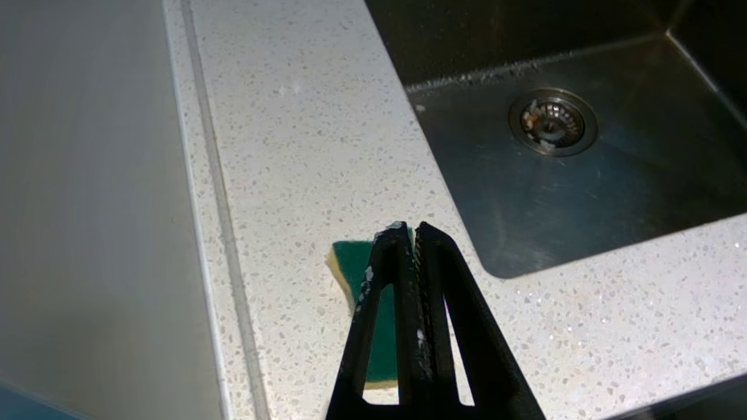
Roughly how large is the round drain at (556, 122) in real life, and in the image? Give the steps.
Real span ~ 11.2 cm
Opposite edges: (509, 122), (595, 122)
Apparent span = 595 - 509 = 86 px
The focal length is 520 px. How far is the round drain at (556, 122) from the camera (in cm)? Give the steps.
Depth = focal length * real span / apparent span = 520 * 11.2 / 86 = 67.7 cm
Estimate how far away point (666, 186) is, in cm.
63.2
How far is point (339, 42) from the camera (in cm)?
41.4
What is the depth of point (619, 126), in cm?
67.5
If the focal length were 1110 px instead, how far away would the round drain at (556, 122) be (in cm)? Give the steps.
Depth = focal length * real span / apparent span = 1110 * 11.2 / 86 = 144.6 cm
